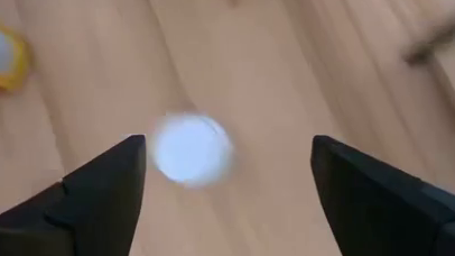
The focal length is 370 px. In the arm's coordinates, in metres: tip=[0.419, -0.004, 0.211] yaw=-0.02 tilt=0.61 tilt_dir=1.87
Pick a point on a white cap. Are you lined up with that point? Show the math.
White cap: at (191, 140)
Going straight down, the gripper lands at: (264, 159)
Error right in the image ≈ -0.042 m
Error up in the image ≈ 0.010 m
Image right, in the arm's axes = (cos(yaw), sin(yaw)) = (cos(-0.02), sin(-0.02)) = (1.000, -0.020)
Image up, in the arm's axes = (-sin(yaw), cos(yaw)) = (0.020, 1.000)
Move = error right × image right + error up × image up = -0.042 × (1.000, -0.020) + 0.010 × (0.020, 1.000) = (-0.042, 0.011) m
Goal = tip + move = (0.419, -0.004) + (-0.042, 0.011) = (0.377, 0.007) m
Distance to move = √((-0.042)² + 0.011²) = 0.043 m
Lined up (within 0.02 m)? 0.043 ≥ 0.02, so no
